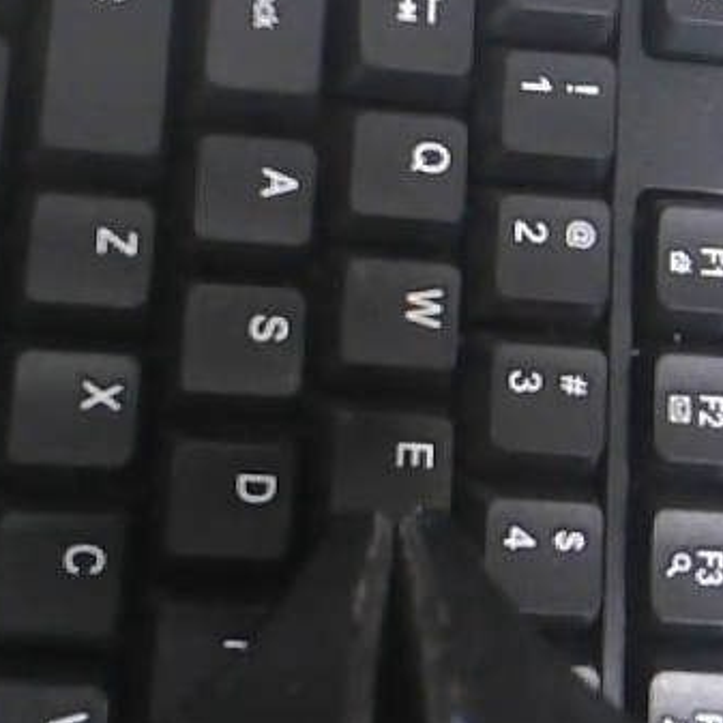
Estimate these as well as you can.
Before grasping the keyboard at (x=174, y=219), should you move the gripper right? nope
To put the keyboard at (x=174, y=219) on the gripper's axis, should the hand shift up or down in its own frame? Move the gripper up.
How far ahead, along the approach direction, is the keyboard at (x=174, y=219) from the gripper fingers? 3 centimetres or so.
